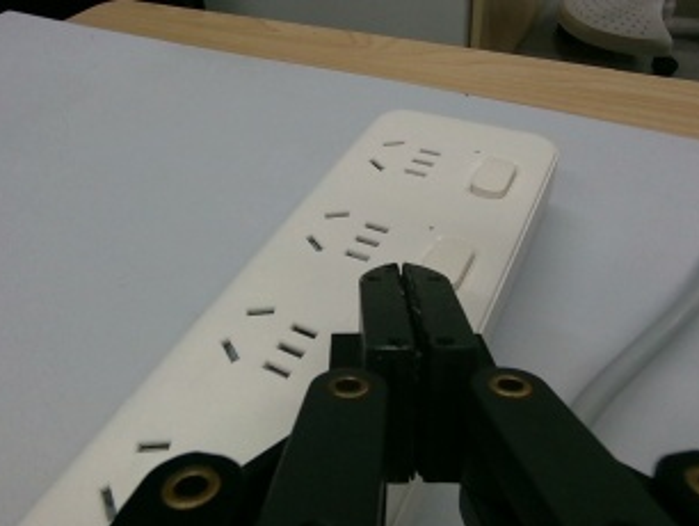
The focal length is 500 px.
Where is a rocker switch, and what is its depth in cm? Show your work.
Position in the image: (494, 177)
Endpoints: (477, 171), (511, 185)
Span in pixels = sqrt((511 - 477)**2 + (185 - 171)**2) = 37 px
True span ~ 1.2 cm
Depth = focal length * true span / span in pixels = 500 * 1.2 / 37 = 16.2 cm
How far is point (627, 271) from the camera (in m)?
0.168
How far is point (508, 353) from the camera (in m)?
0.151
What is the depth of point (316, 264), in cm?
14.3
